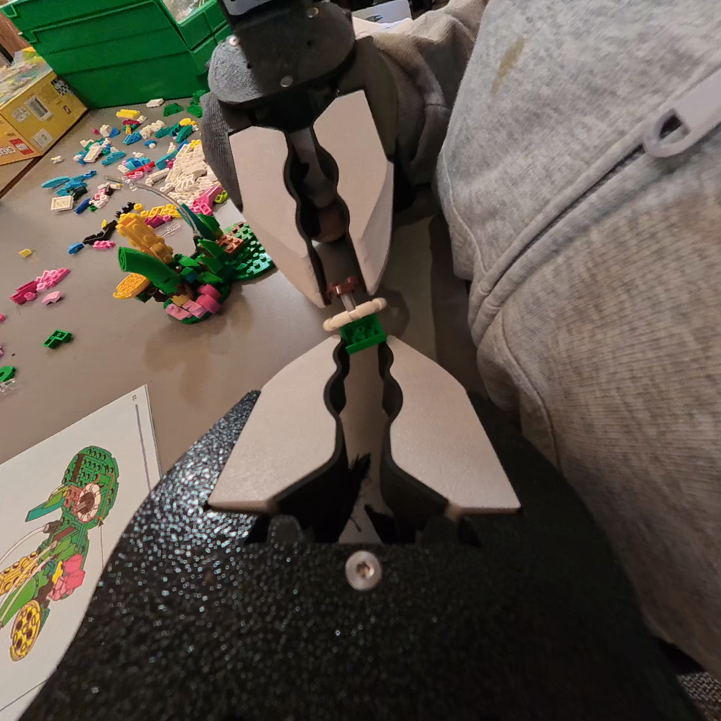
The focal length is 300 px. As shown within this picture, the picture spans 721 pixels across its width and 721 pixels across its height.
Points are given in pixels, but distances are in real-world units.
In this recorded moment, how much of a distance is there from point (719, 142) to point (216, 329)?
239 millimetres

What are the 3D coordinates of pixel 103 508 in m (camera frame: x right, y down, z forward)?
(-0.142, 0.082, 0.167)

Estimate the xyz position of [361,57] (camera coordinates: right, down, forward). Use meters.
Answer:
(0.000, -0.140, 0.140)

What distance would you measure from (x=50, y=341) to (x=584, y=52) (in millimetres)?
352

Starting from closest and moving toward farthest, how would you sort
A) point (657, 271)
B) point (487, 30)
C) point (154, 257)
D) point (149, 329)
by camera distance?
1. point (657, 271)
2. point (487, 30)
3. point (154, 257)
4. point (149, 329)

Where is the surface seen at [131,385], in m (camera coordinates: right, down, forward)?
(-0.158, 0.017, 0.209)

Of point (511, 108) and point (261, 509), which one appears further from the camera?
point (511, 108)

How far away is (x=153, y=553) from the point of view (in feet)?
0.180

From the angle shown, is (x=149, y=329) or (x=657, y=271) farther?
(x=149, y=329)

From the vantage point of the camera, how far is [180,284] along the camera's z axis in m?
0.216

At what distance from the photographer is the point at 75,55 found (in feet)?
1.535

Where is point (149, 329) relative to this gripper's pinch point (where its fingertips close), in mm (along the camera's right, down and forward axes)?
(-164, -15, 90)

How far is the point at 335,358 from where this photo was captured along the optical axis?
11.0 centimetres

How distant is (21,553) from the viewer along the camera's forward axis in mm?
162

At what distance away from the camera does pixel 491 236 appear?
0.118m

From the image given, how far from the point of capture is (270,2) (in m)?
0.145

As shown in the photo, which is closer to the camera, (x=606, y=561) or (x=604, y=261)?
(x=606, y=561)

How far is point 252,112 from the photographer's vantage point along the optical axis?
0.146 metres

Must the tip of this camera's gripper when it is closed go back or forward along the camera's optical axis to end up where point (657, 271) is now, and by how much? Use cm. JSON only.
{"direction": "back", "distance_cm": 7.8}

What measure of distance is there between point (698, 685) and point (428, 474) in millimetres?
276

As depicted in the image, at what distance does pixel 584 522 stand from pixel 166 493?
0.086m

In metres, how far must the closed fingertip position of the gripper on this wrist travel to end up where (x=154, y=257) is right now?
0.173

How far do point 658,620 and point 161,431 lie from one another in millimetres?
236

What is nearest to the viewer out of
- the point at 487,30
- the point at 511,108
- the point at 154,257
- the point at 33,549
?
the point at 511,108

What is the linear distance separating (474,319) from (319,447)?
103 millimetres

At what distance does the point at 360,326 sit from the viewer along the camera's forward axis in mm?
124

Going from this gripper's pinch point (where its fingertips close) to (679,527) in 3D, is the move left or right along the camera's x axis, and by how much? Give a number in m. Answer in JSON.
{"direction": "right", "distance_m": 0.076}
